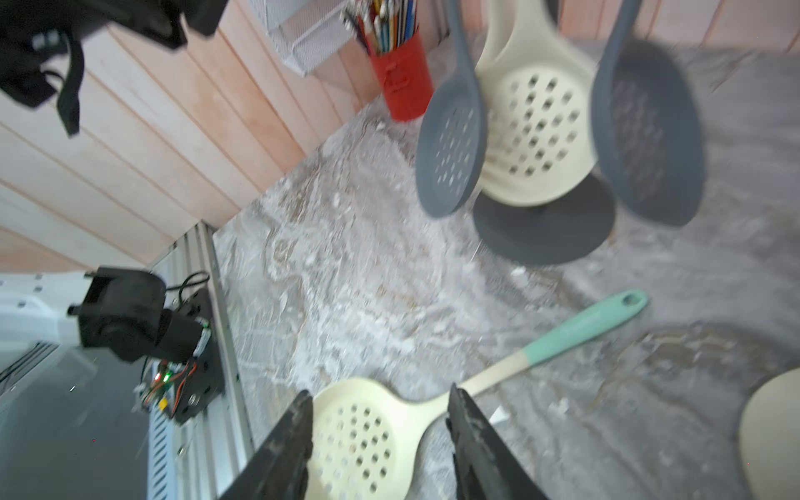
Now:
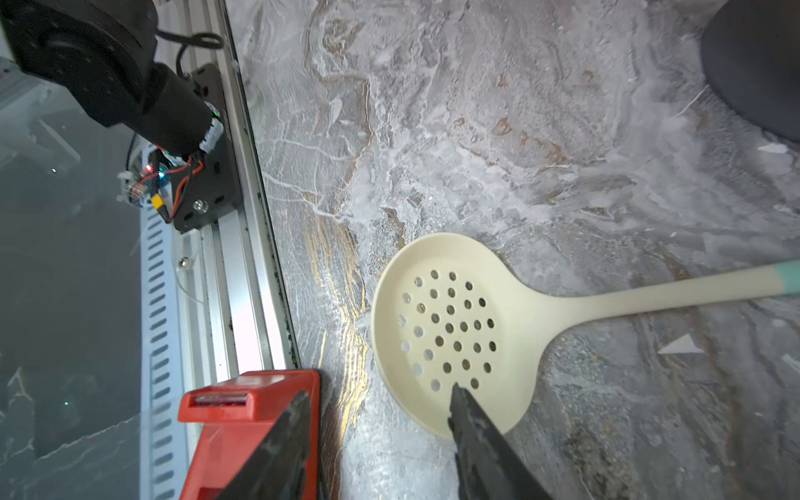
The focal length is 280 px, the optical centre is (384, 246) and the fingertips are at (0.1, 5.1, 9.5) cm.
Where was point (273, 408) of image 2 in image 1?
out of view
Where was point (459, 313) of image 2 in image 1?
[360, 434]
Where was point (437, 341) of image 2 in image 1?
[343, 461]
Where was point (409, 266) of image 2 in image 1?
[322, 410]
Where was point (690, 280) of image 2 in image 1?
[493, 366]
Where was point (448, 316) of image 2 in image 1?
[351, 440]
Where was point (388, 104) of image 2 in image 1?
[315, 290]
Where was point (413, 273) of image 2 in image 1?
[325, 414]
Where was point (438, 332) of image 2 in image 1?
[343, 454]
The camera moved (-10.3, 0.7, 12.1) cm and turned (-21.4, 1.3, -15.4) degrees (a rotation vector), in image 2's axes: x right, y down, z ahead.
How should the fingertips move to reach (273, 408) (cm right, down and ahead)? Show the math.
Match in image 1: out of view, so can't triangulate
Depth ≈ 15.2 cm
Right of the camera ≈ -6.0 cm
Down from the camera ≈ 8.2 cm
From the fingertips = (right, down, depth) - fingertips = (-6.0, 8.2, 15.2) - (0.1, 5.1, 9.5) = (-6.1, 3.1, 5.7) cm
Between the fingers? no
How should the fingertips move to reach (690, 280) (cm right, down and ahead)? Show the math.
Match in image 1: (493, 366)
Lens distortion: small
Without the rotation = (493, 366) rotated by (21.4, -1.3, 15.4) degrees = (457, 276)
Shift in x = 457 - 690 = -233 px
Pixels from centre = 457 - 384 = 73 px
Depth = (focal length * move right - pixels from centre * move ahead) / shift = (280 * (-10.3) - 73 * 12.1) / (-233) = (-2884 - 883.3) / (-233) = -3767.3 / (-233) = 16.2 cm
Right of the camera ≈ 17.8 cm
Down from the camera ≈ 1.8 cm
From the fingertips = (right, down, depth) - fingertips = (17.8, 1.8, 16.2) - (0.1, 5.1, 9.5) = (17.7, -3.3, 6.7) cm
Between the fingers? no
